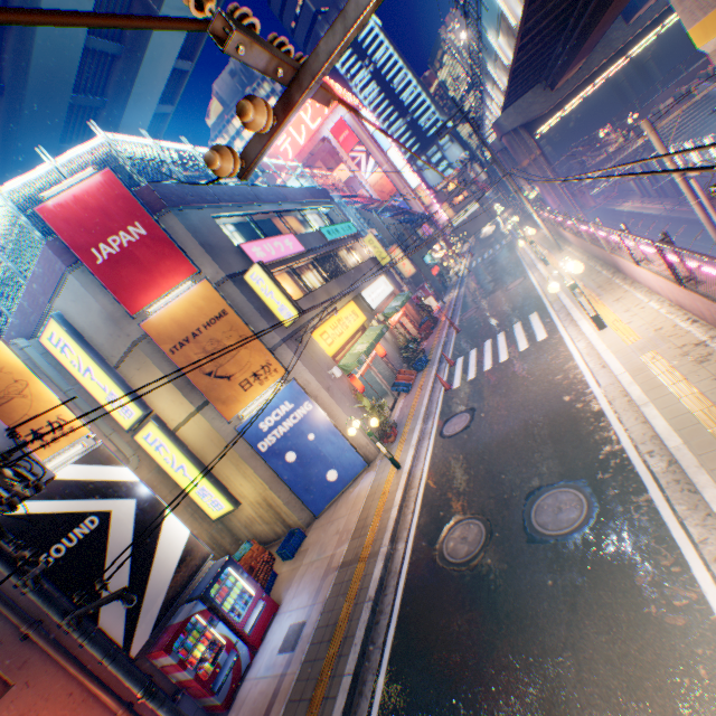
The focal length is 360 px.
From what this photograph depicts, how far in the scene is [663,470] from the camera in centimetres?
592

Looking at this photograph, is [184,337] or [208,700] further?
[184,337]

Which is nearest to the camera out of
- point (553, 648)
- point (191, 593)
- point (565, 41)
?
point (553, 648)

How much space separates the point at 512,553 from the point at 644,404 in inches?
154

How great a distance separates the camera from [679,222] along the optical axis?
1136 inches

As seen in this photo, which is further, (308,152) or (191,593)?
(308,152)

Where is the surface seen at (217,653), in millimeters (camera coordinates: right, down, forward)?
(-3340, 7039, 8516)

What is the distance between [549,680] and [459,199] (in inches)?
3268

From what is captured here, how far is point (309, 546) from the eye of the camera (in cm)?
1170

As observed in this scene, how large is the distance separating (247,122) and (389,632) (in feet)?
27.8

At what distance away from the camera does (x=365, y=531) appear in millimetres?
10141

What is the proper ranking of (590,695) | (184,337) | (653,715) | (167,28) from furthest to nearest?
(184,337) > (590,695) > (653,715) > (167,28)

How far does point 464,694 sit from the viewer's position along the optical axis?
5219 millimetres

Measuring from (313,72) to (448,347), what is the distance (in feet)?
63.8

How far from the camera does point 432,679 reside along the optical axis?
5.71 metres

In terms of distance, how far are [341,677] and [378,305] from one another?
19.3 metres

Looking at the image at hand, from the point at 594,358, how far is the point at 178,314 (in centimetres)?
1288

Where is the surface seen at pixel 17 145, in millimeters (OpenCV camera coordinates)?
(-18466, -11492, 19406)

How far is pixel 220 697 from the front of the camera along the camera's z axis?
796 cm

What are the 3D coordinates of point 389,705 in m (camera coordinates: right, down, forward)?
(0.52, 5.66, 5.84)

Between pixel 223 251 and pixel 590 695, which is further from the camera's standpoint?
pixel 223 251

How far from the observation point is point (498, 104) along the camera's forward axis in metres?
27.0

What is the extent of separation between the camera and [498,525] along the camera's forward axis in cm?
736
